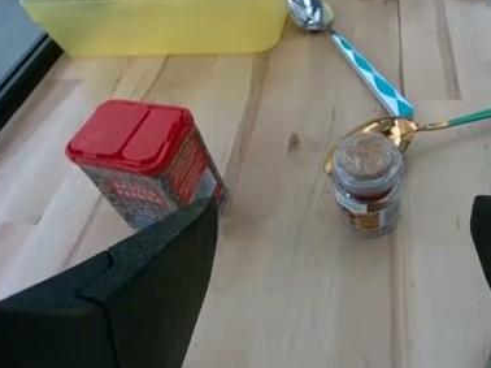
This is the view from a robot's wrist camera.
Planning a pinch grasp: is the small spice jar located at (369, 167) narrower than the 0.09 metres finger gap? Yes.
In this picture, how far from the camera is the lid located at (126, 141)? About 0.228 metres.
